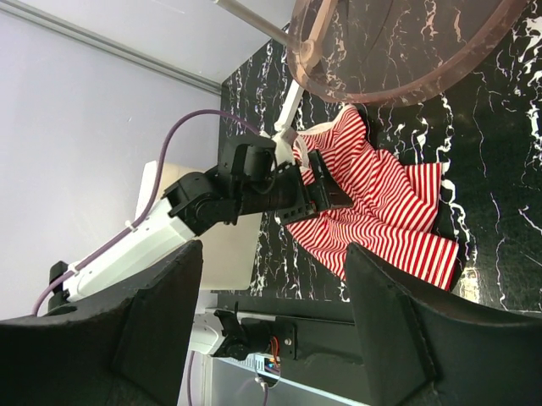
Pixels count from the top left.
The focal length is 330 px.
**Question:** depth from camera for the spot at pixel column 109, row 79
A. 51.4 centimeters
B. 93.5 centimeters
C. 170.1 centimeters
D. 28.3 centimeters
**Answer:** B

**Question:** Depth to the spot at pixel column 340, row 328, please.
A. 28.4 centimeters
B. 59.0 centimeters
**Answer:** B

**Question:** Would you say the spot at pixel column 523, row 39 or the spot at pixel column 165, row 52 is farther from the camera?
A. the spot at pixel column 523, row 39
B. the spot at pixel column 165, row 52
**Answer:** B

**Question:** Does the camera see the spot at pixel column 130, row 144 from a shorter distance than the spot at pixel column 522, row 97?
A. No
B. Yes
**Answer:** A

